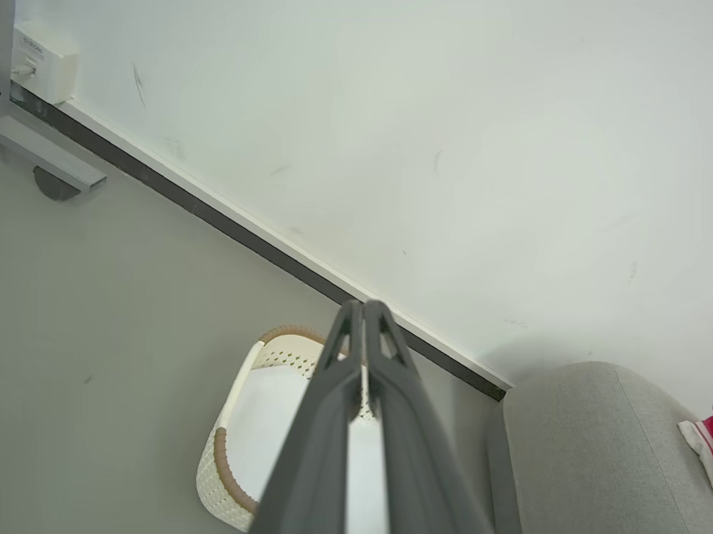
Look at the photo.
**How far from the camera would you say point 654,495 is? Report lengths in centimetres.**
around 45.4 cm

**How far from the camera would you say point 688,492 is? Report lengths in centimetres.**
around 45.1 cm

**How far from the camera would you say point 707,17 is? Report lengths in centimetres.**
around 44.8 cm

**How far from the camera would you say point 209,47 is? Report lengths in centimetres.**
around 55.8 cm

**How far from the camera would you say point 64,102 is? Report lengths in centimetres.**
around 61.9 cm

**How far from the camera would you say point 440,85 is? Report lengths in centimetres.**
around 54.4 cm

